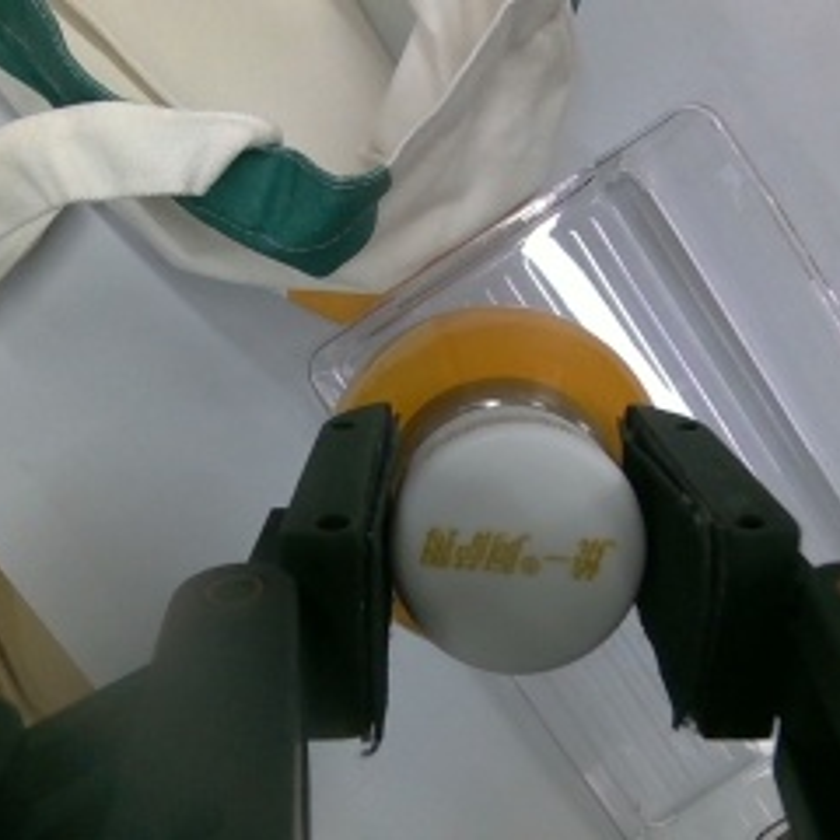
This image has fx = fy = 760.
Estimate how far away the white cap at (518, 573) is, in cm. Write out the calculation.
True size ~ 3.1 cm
Opposite edges: (518, 407), (518, 670)
Size in pixels = 670 - 407 = 263 px
Distance from the camera = focal length * true size / size in pixels = 760 * 3.1 / 263 = 9.0 cm
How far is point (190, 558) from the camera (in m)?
0.326
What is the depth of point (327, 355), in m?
0.319
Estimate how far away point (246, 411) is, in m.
0.322
